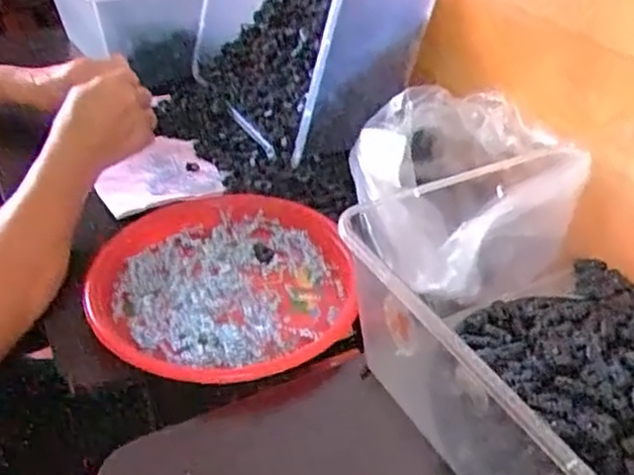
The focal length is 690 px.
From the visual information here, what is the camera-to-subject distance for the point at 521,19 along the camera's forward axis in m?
0.744

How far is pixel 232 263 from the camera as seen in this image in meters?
0.656

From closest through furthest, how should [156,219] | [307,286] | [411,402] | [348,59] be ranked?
[411,402]
[307,286]
[156,219]
[348,59]

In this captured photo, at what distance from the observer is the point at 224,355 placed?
0.556 meters

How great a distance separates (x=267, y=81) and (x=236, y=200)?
229 mm

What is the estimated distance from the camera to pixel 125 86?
663 millimetres

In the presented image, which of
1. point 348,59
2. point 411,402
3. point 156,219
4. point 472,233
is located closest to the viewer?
point 411,402

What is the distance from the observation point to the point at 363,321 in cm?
56.0

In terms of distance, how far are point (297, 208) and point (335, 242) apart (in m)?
0.058

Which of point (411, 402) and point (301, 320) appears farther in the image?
point (301, 320)

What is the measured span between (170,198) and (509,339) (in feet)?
1.228

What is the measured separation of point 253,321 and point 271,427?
100 mm

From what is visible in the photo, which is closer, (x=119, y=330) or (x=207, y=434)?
(x=207, y=434)

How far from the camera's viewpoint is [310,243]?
2.203 feet

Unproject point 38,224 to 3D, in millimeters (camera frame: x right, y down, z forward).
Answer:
(-252, -12, 623)

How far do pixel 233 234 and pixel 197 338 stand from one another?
14.9cm

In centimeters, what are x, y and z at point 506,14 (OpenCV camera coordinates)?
(20.3, -23.9, 74.5)

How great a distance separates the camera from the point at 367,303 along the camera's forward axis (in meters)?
0.587

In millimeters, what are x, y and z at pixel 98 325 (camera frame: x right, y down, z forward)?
(-179, 72, 565)

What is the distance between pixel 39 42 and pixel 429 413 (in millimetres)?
1245

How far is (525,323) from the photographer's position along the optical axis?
0.568 metres

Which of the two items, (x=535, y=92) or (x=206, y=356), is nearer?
(x=206, y=356)

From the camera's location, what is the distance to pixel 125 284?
2.040 feet
